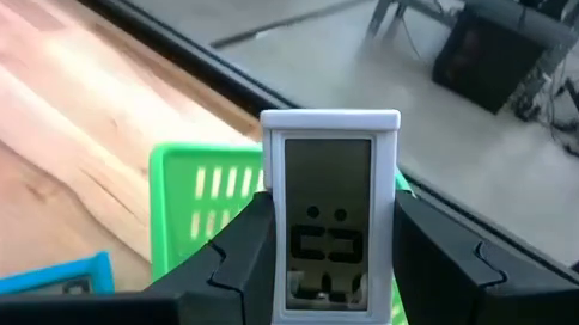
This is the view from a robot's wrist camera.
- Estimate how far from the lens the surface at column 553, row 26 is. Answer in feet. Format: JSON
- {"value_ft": 6.6}
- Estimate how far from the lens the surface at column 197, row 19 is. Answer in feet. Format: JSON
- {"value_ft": 7.1}
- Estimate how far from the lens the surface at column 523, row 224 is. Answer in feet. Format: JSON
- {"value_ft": 5.4}
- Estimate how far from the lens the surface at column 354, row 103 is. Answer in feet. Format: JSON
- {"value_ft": 6.5}
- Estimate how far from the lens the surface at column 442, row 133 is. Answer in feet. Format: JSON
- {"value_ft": 6.5}
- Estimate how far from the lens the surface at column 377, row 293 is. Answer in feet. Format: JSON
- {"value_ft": 0.3}
